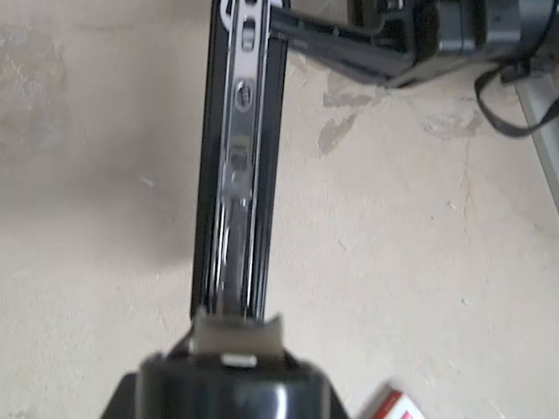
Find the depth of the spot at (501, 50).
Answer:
18.5 centimeters or so.
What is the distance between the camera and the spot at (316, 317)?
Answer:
Roughly 28.8 centimeters.
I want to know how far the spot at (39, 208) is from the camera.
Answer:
24.8 centimeters from the camera.
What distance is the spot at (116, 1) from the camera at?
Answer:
Somewhere near 27.5 centimeters.
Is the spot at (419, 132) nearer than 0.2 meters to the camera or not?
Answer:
No.
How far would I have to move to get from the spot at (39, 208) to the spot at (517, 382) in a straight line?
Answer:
Looks like 28.5 centimeters.
